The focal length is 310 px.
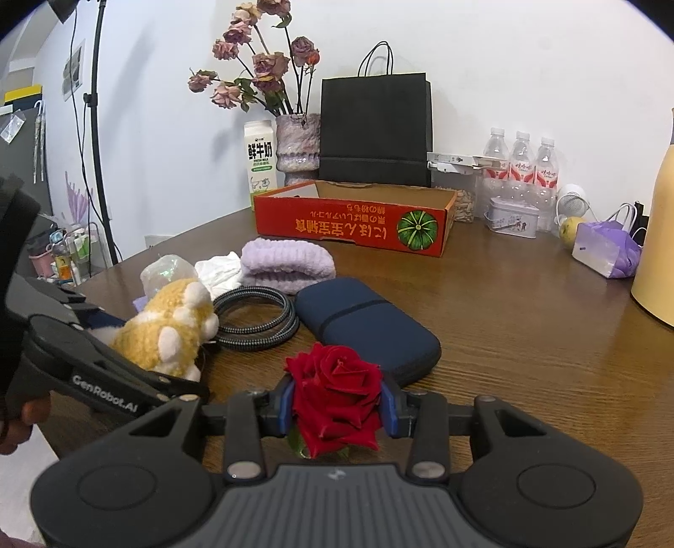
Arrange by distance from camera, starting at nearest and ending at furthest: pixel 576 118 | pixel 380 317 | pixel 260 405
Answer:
pixel 260 405 → pixel 380 317 → pixel 576 118

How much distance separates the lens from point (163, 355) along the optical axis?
16.8 centimetres

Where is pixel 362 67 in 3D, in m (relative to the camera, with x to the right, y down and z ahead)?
(0.065, -0.602, 0.629)

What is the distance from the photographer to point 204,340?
0.220 m

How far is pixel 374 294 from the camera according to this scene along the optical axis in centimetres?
27.1

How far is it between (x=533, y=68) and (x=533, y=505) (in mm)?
835

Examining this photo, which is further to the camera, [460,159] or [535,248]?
[460,159]

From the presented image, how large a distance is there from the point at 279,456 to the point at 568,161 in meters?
0.808

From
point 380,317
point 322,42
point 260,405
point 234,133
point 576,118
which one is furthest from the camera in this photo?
point 234,133

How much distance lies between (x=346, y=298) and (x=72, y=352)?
0.678 ft

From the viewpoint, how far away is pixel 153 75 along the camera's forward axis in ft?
2.793

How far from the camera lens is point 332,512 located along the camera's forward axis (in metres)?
0.045

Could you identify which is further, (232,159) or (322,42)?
(232,159)

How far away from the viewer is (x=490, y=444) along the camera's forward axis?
0.064m

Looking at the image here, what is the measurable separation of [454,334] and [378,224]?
0.234 metres

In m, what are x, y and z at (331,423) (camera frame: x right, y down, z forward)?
(-0.002, 0.044, 0.111)

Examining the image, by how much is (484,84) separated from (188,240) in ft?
2.454

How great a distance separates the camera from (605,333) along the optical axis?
0.815 feet

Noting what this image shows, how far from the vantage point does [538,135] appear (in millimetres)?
540

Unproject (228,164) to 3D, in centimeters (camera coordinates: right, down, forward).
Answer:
(-35.9, -46.2, 92.1)

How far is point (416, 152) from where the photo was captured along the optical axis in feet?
1.919

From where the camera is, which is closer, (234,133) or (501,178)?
(501,178)

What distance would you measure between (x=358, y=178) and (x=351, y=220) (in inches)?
10.41
